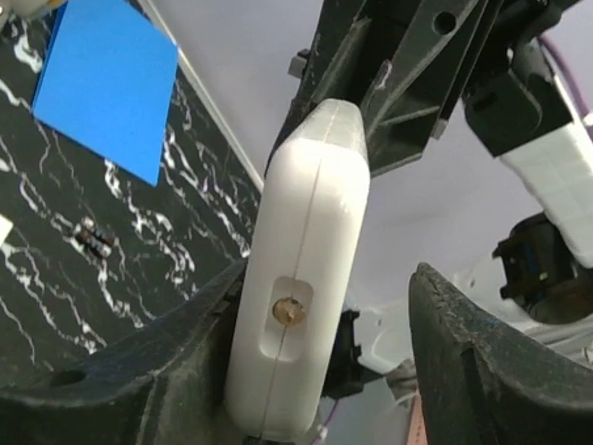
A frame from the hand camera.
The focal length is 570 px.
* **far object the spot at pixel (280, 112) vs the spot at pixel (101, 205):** The spot at pixel (280, 112).
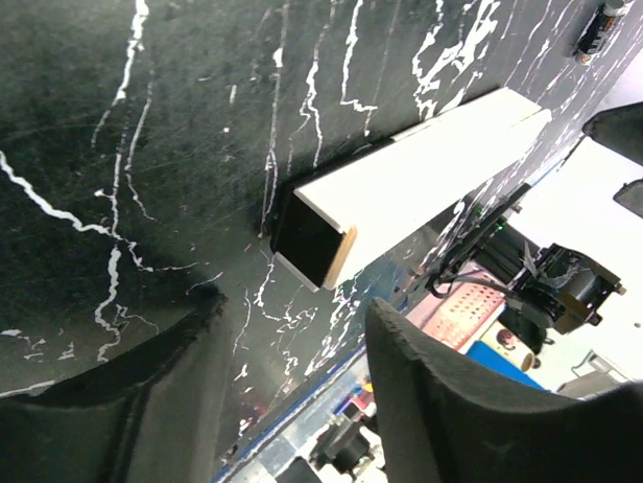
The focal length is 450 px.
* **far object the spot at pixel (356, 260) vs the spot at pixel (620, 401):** The spot at pixel (356, 260).
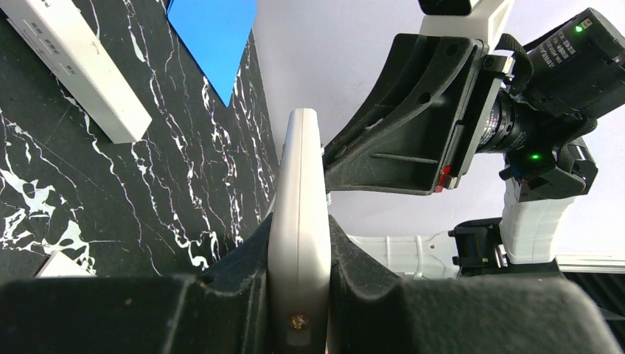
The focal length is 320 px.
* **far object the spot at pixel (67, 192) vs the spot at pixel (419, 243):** The spot at pixel (419, 243).
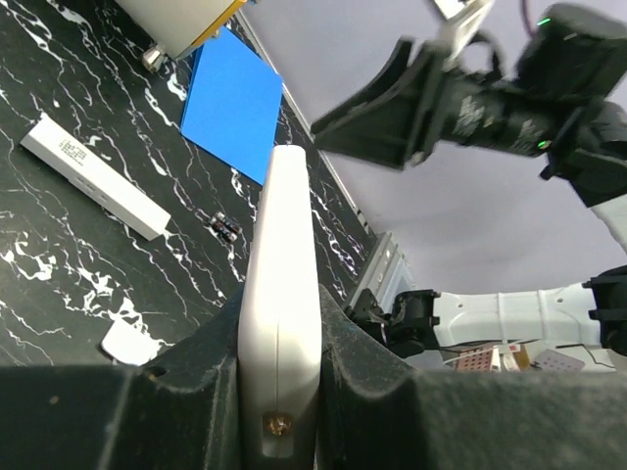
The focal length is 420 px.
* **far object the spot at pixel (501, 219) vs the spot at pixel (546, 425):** The spot at pixel (501, 219).
